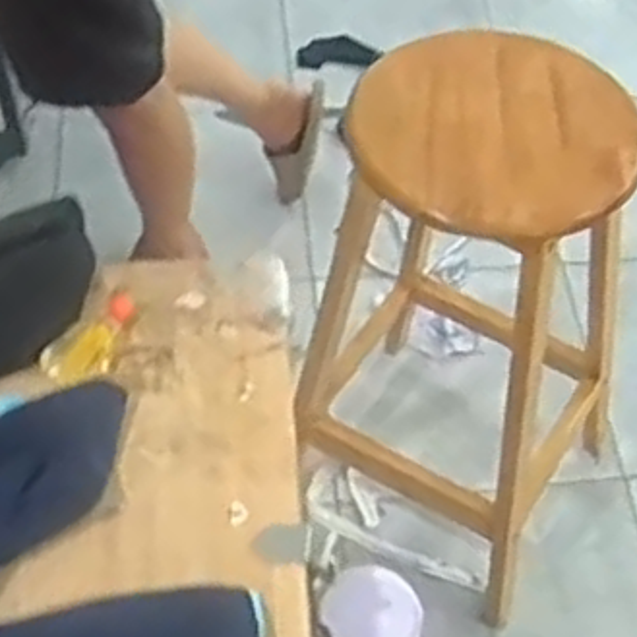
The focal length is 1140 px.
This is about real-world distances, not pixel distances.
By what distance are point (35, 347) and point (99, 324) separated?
39mm

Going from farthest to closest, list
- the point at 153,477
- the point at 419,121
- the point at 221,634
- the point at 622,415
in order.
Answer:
1. the point at 622,415
2. the point at 419,121
3. the point at 153,477
4. the point at 221,634

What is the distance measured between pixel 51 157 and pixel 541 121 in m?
1.02

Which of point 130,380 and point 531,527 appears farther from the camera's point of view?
point 531,527

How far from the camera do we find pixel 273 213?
71.54 inches

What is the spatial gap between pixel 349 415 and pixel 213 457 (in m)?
1.01

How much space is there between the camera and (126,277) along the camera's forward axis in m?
0.74

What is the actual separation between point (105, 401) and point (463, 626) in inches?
33.18

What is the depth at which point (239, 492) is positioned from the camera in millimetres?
640

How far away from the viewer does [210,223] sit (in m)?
1.79

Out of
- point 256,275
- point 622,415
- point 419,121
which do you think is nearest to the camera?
point 256,275

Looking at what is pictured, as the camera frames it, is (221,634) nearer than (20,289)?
Yes

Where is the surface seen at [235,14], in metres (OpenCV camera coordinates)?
(-0.145, -0.533, 2.017)

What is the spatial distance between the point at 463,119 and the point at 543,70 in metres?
0.10

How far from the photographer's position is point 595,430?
1.54 metres

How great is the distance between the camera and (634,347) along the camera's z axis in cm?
163.1

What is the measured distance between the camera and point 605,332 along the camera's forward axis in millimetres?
1402

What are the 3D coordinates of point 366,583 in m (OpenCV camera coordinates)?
(0.029, 0.159, 0.687)

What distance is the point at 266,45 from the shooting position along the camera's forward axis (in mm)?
2031

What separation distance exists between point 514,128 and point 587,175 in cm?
8.3

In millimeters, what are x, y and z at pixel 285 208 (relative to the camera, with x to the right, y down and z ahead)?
(-52, -176, 1825)

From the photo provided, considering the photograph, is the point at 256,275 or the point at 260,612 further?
the point at 256,275

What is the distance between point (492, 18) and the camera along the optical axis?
7.503 feet
